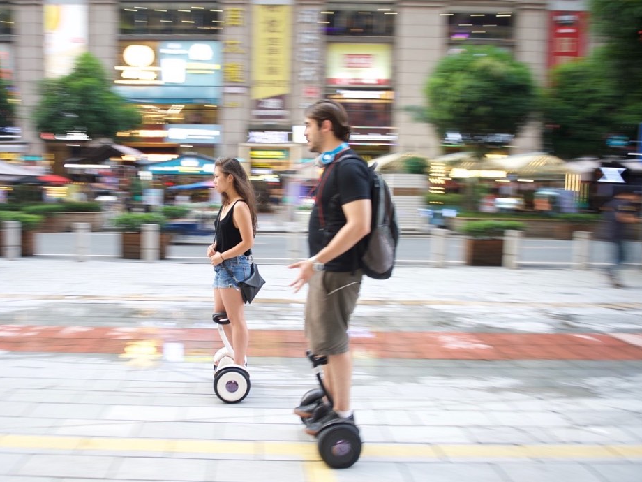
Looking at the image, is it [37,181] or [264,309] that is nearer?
[264,309]

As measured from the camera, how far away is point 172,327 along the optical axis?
19.9 feet

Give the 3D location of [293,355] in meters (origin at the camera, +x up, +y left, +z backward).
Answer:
(-1.01, 0.24, -5.23)

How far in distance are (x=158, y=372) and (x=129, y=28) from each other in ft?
94.6

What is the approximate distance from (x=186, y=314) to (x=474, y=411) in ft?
12.1

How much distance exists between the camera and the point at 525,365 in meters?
5.14

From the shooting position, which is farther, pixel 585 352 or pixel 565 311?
pixel 565 311

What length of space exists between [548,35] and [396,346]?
2797 centimetres

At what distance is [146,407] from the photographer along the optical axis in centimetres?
389

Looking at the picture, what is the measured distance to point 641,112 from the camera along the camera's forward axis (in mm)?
13975

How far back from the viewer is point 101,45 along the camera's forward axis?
29.2 m

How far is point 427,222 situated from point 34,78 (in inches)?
813

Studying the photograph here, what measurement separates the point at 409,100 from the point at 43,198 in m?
17.0

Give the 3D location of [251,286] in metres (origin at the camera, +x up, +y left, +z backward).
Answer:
(-0.31, 0.47, -4.08)

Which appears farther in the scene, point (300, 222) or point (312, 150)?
point (300, 222)

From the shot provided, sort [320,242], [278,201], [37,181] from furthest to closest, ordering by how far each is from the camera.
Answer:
[278,201]
[37,181]
[320,242]

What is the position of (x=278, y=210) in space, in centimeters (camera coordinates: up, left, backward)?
(132, 187, -2595)

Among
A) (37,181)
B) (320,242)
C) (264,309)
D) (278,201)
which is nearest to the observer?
(320,242)

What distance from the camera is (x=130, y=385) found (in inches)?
169

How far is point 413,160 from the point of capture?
80.7 feet

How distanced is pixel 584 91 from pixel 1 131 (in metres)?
25.5

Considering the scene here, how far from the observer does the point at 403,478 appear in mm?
3052

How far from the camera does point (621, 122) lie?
18.9m
